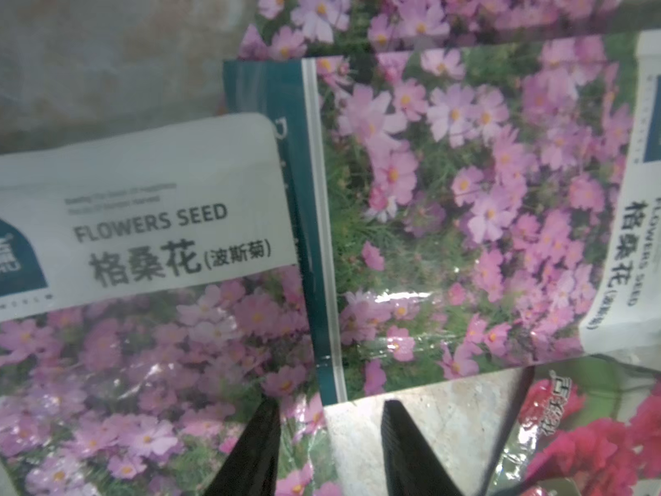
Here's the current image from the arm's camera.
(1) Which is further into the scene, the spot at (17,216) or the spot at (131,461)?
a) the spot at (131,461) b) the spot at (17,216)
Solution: a
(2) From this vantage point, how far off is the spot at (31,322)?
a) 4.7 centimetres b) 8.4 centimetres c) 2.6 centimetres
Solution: b
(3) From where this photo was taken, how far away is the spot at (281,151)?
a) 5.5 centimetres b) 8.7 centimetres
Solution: b
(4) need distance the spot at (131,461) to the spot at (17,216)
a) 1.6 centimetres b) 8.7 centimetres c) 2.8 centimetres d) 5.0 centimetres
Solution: b
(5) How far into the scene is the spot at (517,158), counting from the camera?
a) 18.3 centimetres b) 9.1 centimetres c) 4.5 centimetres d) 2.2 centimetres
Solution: b
